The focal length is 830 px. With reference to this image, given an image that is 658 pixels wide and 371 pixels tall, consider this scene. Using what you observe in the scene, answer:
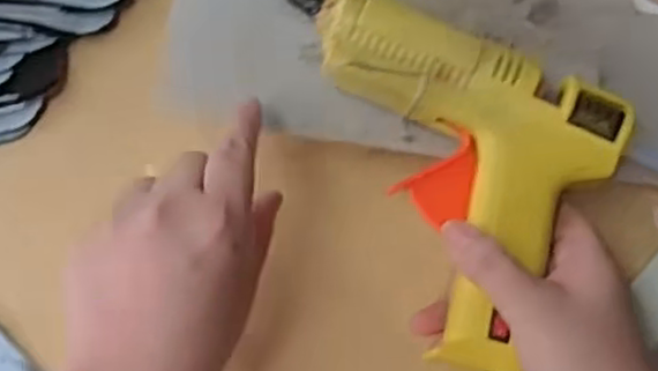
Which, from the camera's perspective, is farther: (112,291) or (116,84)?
(116,84)

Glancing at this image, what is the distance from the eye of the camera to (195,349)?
0.333 metres

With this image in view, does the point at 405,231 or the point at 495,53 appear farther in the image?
the point at 405,231

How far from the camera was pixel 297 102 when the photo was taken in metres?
0.456

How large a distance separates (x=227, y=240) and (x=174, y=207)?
2.6 cm

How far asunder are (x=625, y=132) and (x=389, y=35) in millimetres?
125

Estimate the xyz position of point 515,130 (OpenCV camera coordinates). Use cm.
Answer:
(9.0, -2.7, 40.1)

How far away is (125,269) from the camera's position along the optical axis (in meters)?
0.333

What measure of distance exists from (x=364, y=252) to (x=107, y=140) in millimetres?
175

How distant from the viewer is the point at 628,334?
0.363 m

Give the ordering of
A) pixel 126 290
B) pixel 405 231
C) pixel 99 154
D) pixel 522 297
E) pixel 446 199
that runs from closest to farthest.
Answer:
pixel 126 290, pixel 522 297, pixel 446 199, pixel 405 231, pixel 99 154

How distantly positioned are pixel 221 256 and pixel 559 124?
0.179m

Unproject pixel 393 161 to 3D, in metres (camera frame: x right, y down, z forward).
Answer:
(0.037, -0.014, 0.474)

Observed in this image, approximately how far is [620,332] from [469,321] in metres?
0.065

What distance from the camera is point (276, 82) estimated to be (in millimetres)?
458

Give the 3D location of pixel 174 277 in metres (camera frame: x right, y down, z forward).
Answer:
(-0.062, 0.037, 0.332)

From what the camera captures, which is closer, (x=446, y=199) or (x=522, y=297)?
(x=522, y=297)

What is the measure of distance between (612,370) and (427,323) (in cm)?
8.5

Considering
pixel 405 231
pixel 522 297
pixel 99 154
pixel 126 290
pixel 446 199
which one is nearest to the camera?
pixel 126 290

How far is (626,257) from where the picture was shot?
445 millimetres

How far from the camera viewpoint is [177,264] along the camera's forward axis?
333 mm

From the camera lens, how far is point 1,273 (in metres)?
0.469

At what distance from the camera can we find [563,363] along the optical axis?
0.355 metres
